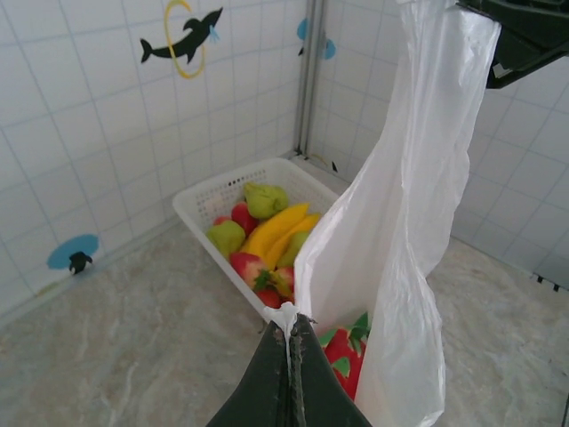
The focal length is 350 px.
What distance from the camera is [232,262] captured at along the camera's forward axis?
1.763 ft

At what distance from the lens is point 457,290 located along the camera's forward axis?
0.646m

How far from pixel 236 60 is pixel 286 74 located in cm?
17.3

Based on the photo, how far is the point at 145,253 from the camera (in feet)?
2.187

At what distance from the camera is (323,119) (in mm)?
936

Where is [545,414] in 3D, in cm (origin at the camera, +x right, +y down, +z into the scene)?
(37.3, 28.3, 49.2)

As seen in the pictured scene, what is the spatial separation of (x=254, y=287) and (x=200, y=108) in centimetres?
38.1

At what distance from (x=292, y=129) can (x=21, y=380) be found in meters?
0.776

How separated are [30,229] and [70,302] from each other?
133 millimetres

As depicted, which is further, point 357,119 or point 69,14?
point 357,119

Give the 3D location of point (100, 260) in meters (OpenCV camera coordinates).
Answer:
(-0.354, 0.087, 0.671)

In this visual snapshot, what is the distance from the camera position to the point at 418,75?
0.647 feet

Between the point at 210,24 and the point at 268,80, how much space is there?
8.21 inches

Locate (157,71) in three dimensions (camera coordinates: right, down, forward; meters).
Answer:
(-0.212, -0.242, 0.584)

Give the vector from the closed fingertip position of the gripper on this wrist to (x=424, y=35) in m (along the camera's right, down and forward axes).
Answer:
(0.077, -0.132, 0.095)

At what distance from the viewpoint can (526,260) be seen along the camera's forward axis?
2.464 feet

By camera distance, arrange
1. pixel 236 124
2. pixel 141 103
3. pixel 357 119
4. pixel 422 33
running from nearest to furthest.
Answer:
1. pixel 422 33
2. pixel 141 103
3. pixel 236 124
4. pixel 357 119

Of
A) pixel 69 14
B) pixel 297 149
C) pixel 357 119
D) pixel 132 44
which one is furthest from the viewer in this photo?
pixel 297 149

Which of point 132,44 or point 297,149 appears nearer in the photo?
point 132,44

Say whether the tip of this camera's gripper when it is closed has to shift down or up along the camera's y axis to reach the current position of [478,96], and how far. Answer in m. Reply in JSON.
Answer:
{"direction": "up", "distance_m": 0.101}

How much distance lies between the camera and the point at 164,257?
2.165ft

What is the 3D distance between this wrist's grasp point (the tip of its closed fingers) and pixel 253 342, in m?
0.481

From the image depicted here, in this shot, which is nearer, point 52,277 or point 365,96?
point 52,277

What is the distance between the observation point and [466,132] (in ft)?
0.678

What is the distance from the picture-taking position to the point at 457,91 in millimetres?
199

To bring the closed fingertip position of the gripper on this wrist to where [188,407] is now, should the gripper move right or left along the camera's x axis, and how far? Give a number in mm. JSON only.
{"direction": "left", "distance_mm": 129}

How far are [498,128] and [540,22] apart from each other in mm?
563
